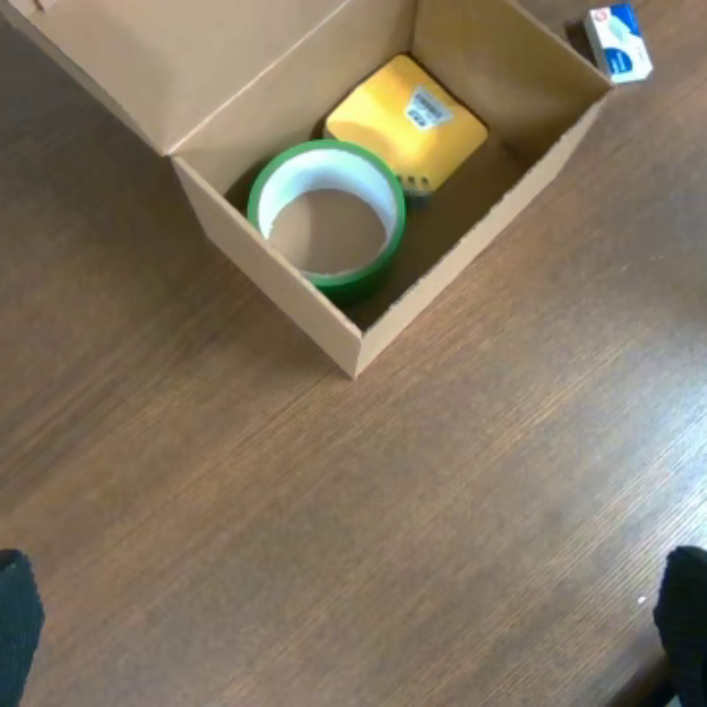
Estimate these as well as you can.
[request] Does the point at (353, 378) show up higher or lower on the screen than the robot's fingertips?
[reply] Higher.
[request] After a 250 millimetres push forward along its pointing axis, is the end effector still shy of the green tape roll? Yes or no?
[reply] Yes.
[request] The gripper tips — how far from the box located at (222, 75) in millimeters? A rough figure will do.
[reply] 298 millimetres.
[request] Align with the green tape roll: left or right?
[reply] Left.
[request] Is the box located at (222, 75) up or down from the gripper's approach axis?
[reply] Up.
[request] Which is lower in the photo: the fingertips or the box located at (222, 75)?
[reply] The fingertips.
